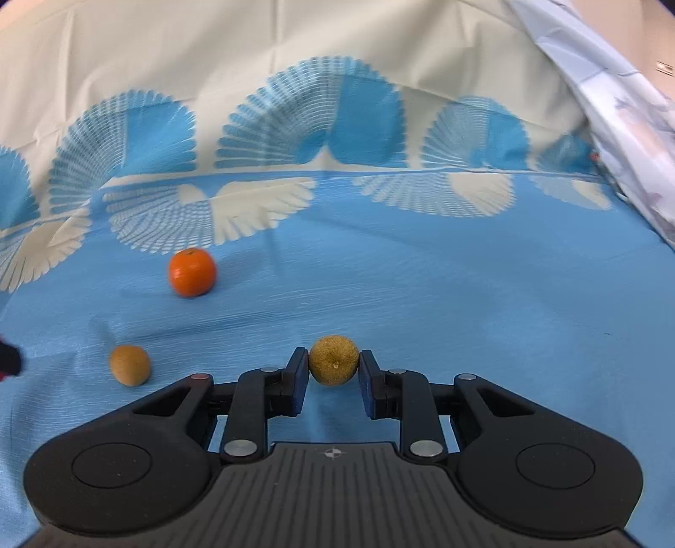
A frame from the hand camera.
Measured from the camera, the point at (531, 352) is 170 mm away.
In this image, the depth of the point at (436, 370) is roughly 169 mm.
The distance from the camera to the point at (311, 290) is 227 mm.
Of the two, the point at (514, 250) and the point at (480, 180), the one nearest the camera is the point at (514, 250).
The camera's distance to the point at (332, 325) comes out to 201 mm.
